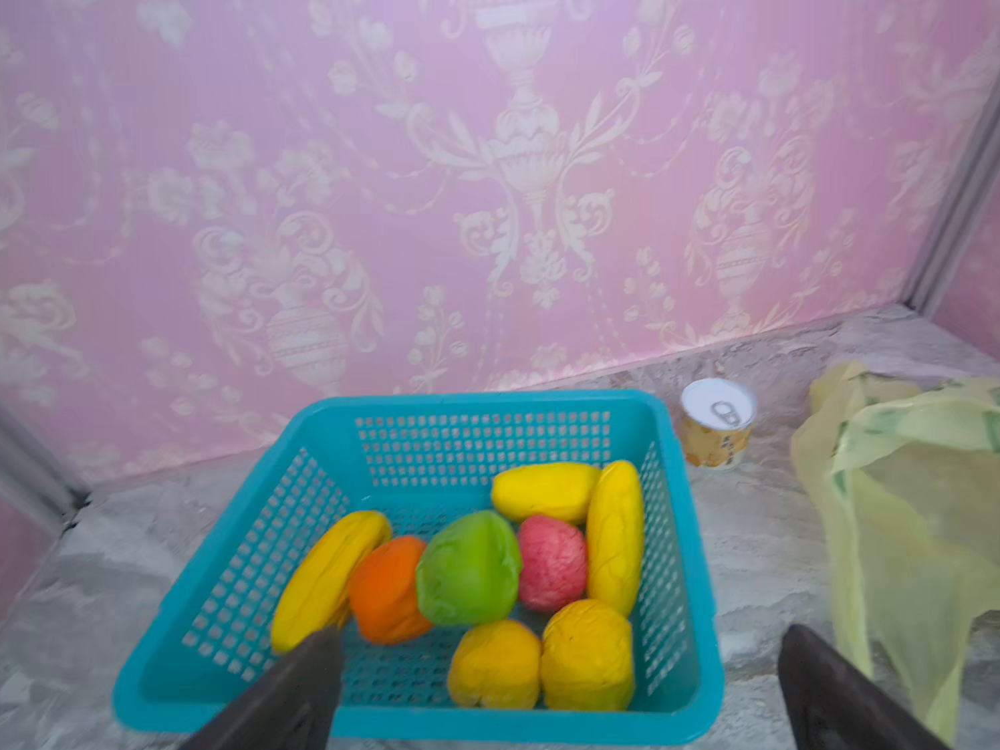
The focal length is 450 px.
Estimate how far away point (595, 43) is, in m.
0.43
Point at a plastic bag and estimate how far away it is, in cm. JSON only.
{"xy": [962, 525], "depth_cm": 41.6}
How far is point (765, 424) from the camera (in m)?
0.53
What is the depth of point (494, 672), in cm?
29.6
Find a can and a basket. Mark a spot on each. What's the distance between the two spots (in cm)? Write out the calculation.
Can: pixel (718, 405), depth ≈ 47.0 cm
Basket: pixel (410, 458), depth ≈ 45.9 cm
Offset in the image plane ≈ 32.1 cm
Depth offset = 47.0 - 45.9 = 1.1 cm
Straight-line distance = √(offset in the image plane² + depth offset²) = √(32.1² + 1.1²) = 32.1 cm
